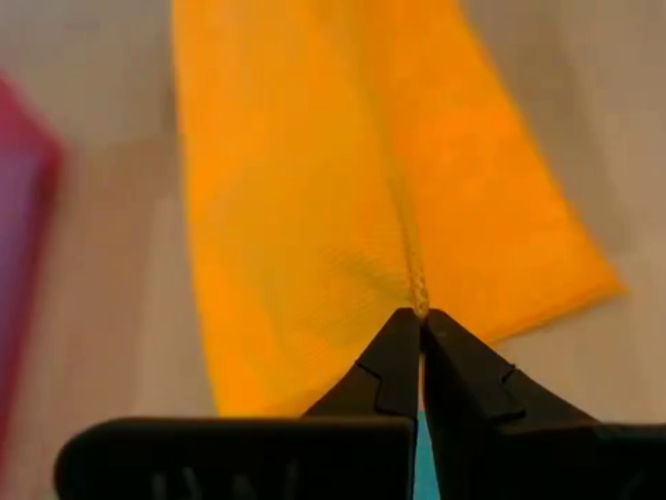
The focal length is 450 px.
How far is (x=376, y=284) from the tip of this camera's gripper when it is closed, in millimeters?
126

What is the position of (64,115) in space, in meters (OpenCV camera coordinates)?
(-0.189, -0.095, 0.337)

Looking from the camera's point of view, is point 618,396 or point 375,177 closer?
point 618,396

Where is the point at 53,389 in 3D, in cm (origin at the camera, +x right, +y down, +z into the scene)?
(-15.2, 7.6, 26.0)

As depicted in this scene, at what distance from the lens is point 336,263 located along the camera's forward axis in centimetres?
24.2

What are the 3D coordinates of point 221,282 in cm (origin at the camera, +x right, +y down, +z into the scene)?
(-6.1, 1.8, 25.4)

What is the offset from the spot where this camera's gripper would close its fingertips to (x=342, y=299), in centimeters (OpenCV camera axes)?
(-1.6, 0.6, 12.8)

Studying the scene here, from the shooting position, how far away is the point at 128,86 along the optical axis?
0.338 metres

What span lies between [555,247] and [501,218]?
3.4 centimetres

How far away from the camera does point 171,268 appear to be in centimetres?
27.6

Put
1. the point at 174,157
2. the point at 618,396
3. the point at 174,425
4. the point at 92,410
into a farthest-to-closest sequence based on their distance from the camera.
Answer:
the point at 174,157 → the point at 92,410 → the point at 618,396 → the point at 174,425

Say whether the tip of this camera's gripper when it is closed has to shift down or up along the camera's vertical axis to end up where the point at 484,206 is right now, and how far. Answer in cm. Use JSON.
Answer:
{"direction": "up", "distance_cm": 4.5}

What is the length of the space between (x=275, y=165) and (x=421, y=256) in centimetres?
10.1

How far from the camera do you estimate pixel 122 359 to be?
259 mm

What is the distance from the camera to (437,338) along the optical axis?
84 mm

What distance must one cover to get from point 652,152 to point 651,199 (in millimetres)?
33

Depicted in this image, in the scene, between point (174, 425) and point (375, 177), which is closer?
point (174, 425)

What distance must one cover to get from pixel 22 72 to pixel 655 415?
18.49 inches

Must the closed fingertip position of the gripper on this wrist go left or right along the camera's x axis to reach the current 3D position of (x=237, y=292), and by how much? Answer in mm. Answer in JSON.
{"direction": "left", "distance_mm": 72}

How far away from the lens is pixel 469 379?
2.66 inches

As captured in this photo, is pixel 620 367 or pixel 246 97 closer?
pixel 620 367

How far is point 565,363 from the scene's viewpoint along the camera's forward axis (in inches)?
8.50

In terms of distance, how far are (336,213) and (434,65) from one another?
5.14 inches

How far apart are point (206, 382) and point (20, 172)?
0.566ft

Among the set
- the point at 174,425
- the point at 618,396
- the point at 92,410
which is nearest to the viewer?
the point at 174,425

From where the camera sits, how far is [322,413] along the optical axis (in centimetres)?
6.0

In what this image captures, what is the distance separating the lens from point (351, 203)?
0.254 meters
